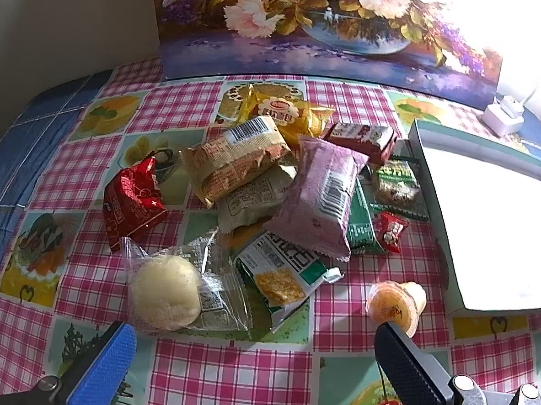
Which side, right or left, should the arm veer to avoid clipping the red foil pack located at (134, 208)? right
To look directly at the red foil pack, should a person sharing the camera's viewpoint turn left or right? left
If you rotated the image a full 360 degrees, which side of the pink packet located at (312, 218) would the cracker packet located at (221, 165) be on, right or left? left
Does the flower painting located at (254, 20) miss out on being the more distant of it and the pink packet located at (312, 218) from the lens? no
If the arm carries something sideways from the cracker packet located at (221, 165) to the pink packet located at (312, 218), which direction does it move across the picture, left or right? right
